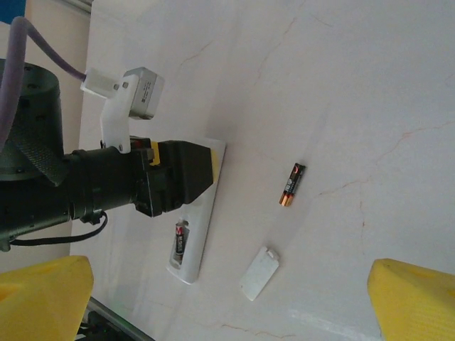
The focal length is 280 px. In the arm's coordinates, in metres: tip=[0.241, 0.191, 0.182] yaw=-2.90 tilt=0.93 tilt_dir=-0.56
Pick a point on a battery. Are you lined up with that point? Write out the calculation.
Battery: pixel (297, 172)
Spot straight below the gripper: (376, 237)
Error right in the picture ≈ -0.061 m
Error up in the picture ≈ 0.056 m
Picture right, in the arm's axes = (cos(yaw), sin(yaw)) = (cos(-2.90), sin(-2.90)) = (-0.971, -0.239)
Picture up, in the arm's axes = (-sin(yaw), cos(yaw)) = (0.239, -0.971)
Move = error right × picture right + error up × picture up = -0.061 × (-0.971, -0.239) + 0.056 × (0.239, -0.971) = (0.073, -0.040) m
Goal = tip + move = (0.241, 0.191) + (0.073, -0.040) = (0.314, 0.151) m
Distance to move = √(0.073² + (-0.040)²) = 0.083 m
Lined up (within 0.02 m)? 0.083 ≥ 0.02, so no
